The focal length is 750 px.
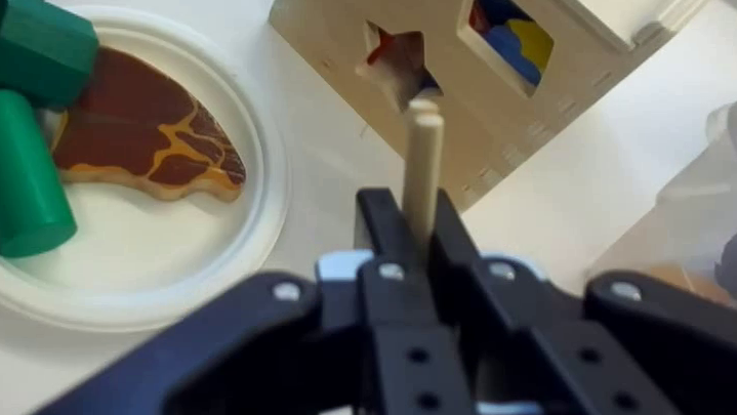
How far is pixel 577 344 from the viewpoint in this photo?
0.348 ft

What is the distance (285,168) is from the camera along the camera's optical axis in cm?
34.0

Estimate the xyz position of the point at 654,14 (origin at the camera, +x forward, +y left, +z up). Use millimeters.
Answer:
(281, -101, 69)

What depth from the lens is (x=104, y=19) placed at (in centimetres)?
33.0

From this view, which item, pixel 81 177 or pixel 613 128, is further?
pixel 613 128

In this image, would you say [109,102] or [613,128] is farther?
[613,128]

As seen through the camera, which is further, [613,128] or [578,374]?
[613,128]

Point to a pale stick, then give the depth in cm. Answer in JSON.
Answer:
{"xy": [421, 164], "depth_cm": 15.6}

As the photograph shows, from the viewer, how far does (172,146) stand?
31.6 cm

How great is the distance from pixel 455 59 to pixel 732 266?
0.13 metres

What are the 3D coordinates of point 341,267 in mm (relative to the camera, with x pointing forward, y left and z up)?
(143, 5, -11)

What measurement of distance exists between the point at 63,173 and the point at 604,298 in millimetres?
234

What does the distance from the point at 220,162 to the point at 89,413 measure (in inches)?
9.43

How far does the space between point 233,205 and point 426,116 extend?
191mm

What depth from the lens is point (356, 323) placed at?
0.12 metres

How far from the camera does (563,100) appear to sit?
12.08 inches

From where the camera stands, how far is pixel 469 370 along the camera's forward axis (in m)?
0.13

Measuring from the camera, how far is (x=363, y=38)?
1.178 feet
